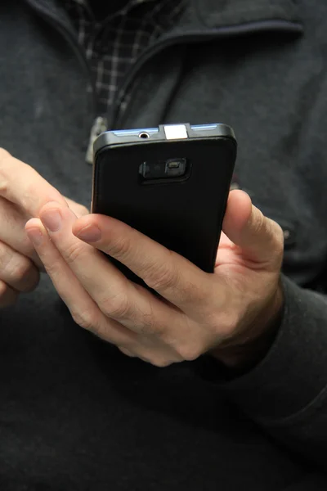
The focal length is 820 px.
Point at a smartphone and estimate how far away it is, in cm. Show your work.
Position in the image: (167, 186)
Endpoints: (94, 145), (223, 215)
Apparent size = √((223 - 94)² + (215 - 145)²) = 147 px
Actual size ≈ 7.2 cm
Distance = focal length · actual size / apparent size = 820 · 7.2 / 147 = 40.2 cm
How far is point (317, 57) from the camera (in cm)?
56.4
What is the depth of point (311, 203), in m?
0.578
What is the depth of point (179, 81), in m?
0.574
